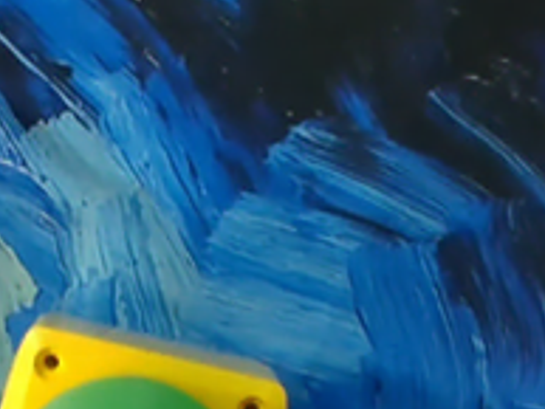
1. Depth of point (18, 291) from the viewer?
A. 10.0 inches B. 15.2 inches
B. 15.2 inches
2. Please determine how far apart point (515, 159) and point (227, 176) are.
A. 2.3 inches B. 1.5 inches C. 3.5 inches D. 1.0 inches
C. 3.5 inches
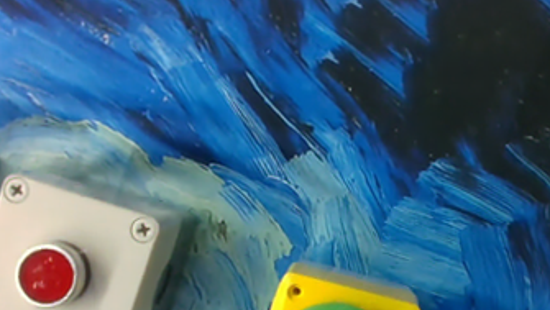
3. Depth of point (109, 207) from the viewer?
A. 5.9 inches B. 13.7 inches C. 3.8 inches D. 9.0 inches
B. 13.7 inches
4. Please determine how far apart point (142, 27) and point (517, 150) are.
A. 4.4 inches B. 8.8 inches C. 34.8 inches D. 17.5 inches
B. 8.8 inches
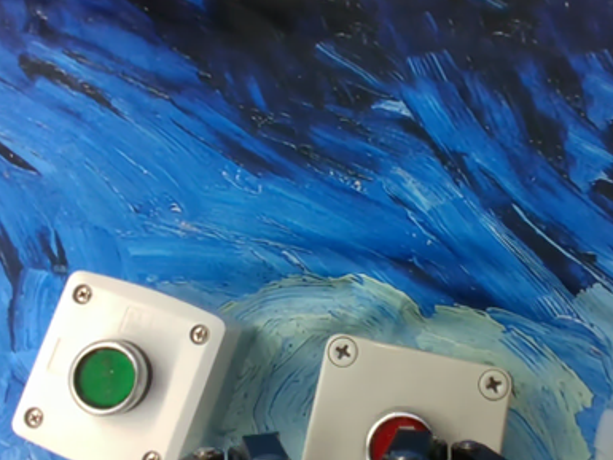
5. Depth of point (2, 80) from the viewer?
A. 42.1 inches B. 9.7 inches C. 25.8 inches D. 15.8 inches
D. 15.8 inches
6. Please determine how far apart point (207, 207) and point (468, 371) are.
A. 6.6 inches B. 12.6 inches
A. 6.6 inches
